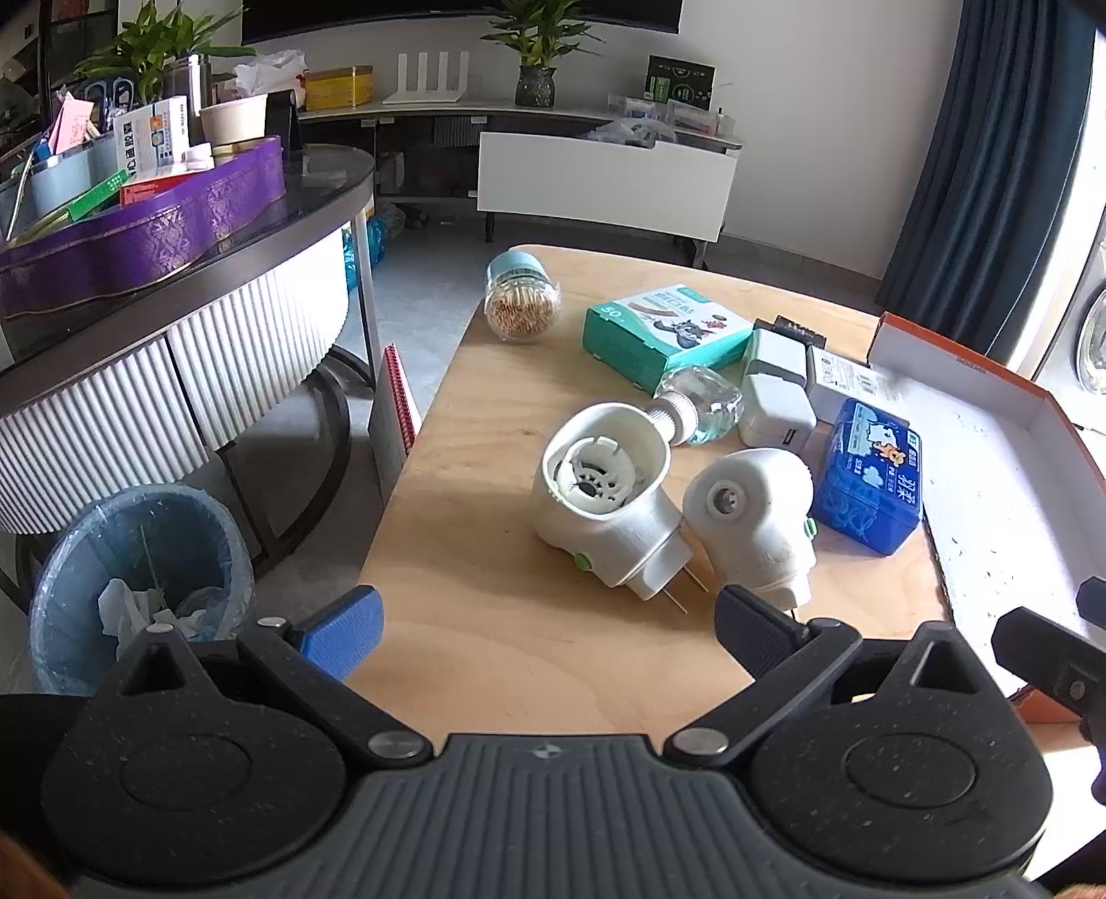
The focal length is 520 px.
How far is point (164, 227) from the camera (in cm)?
24.6
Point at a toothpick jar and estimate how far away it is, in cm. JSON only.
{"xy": [522, 305], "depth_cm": 31.6}
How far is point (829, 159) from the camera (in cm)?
126.0
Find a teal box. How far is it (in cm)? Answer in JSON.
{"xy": [664, 336], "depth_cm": 29.9}
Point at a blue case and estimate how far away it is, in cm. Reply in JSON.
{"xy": [872, 495], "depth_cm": 21.7}
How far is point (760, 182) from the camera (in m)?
1.383
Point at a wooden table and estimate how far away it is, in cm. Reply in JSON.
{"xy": [484, 644], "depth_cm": 18.6}
